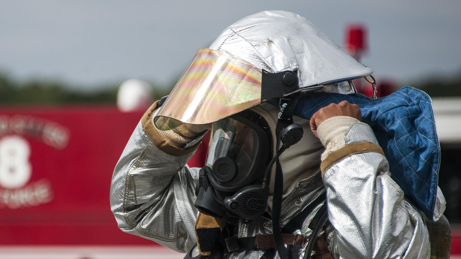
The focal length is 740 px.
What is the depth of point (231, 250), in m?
1.387
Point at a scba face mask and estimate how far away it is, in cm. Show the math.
Position in the image: (240, 167)
Endpoints: (216, 216), (262, 117)
Apparent size = √((262 − 216)² + (216 − 117)²) = 109 px
Real size ≈ 19.8 cm
Depth = focal length × real size / apparent size = 740 × 19.8 / 109 = 134.4 cm
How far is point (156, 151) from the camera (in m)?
1.427
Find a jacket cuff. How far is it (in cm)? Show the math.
Position in the image: (160, 137)
Endpoints: (142, 117), (182, 155)
Apparent size = √((182 − 142)² + (155 − 117)²) = 55 px
Real size ≈ 10.7 cm
Depth = focal length × real size / apparent size = 740 × 10.7 / 55 = 144.0 cm
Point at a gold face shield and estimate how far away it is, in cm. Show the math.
Position in the image: (210, 90)
Endpoints: (153, 120), (260, 69)
Apparent size = √((260 − 153)² + (120 − 69)²) = 119 px
Real size ≈ 20.9 cm
Depth = focal length × real size / apparent size = 740 × 20.9 / 119 = 130.0 cm
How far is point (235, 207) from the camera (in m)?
1.302
